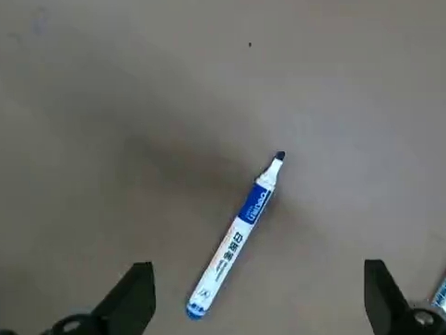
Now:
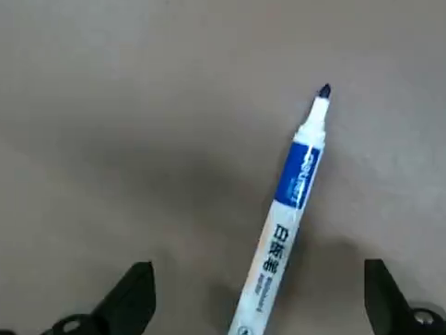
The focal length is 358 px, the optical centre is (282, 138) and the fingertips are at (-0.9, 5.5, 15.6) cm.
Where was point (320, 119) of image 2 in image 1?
[274, 172]
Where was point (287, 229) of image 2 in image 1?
[242, 235]
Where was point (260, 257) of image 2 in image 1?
[222, 249]
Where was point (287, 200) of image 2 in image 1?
[245, 218]
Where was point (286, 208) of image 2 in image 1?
[243, 222]
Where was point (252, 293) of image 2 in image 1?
[213, 270]
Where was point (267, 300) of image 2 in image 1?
[222, 275]
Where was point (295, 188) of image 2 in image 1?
[251, 212]
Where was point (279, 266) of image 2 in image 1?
[233, 256]
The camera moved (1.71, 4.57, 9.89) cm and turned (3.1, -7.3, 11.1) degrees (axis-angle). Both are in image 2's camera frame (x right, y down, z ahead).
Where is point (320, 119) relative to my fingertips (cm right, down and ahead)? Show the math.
In image 1: (274, 172)
Lens distortion: small
Corrected for the turn = (274, 172) rotated by (-3.1, 7.3, -11.1) degrees = (328, 188)
Parallax in y = 188 − 119 = 69 px
Pixels from centre = 188 − 138 = 50 px
Depth = (focal length × move down − pixels from centre × move ahead) ÷ parallax = (358 × 4.57 − 50 × 9.89) ÷ 69 = (1636.06 − 494.5) ÷ 69 = 1141.56 ÷ 69 = 16.5 cm
Right of the camera = (x − centre x) × depth ÷ focal length = (320 − 282) × 16.5 ÷ 358 = 1.8 cm
Down from the camera = (y − centre y) × depth ÷ focal length = (119 − 138) × 16.5 ÷ 358 = -0.9 cm
From the fingertips = (right, down, depth) − fingertips = (1.8, -0.9, 16.5) − (-0.9, 5.5, 15.6) = (2.7, -6.4, 0.9) cm
Would closing now pinch that exact spot? no
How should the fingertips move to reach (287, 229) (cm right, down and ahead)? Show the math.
In image 1: (242, 235)
Lens distortion: small
Corrected for the turn = (242, 235) rotated by (-3.1, 7.3, -11.1) degrees = (309, 257)
Parallax in y = 257 − 229 = 28 px
Pixels from centre = 257 − 138 = 119 px
Depth = (focal length × move down − pixels from centre × move ahead) ÷ parallax = (358 × 4.57 − 119 × 9.89) ÷ 28 = (1636.06 − 1176.91) ÷ 28 = 459.15 ÷ 28 = 16.4 cm
Right of the camera = (x − centre x) × depth ÷ focal length = (287 − 282) × 16.4 ÷ 358 = 0.2 cm
Down from the camera = (y − centre y) × depth ÷ focal length = (229 − 138) × 16.4 ÷ 358 = 4.2 cm
From the fingertips = (right, down, depth) − fingertips = (0.2, 4.2, 16.4) − (-0.9, 5.5, 15.6) = (1.1, -1.3, 0.8) cm
Would closing now pinch that exact spot? maybe
